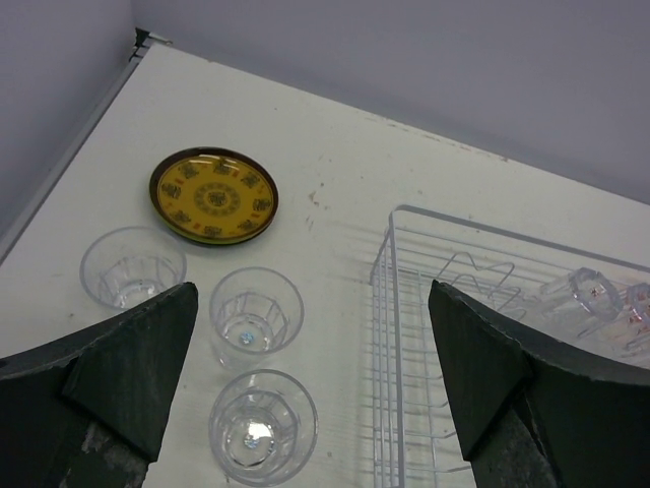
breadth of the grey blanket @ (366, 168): Grey blanket not visible.
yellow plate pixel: (214, 196)
